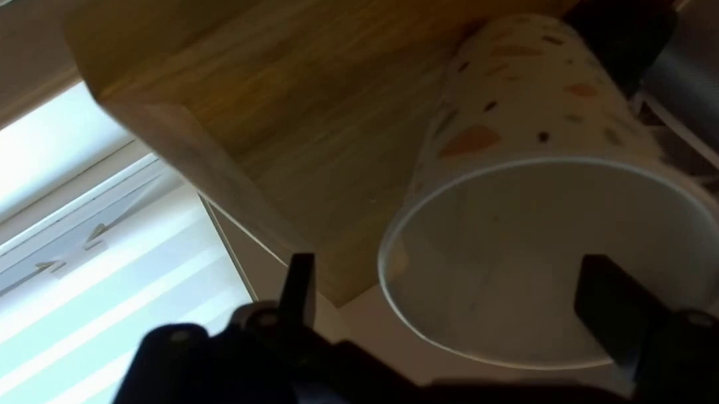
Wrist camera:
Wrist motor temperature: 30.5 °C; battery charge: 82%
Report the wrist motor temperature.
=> 30.5 °C
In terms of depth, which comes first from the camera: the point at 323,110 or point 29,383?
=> point at 323,110
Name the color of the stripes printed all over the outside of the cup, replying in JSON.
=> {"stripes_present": false, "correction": "The outside of the cup has scattered orange and dark speckles, not stripes."}
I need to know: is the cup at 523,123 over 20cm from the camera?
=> no
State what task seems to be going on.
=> Grasping or placing a cup
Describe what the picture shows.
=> A tilted close-up from a gripper shows its dark fingers near the open end of a pale speckled cup, with a wooden surface behind it and a bright window with striped blinds to the left.
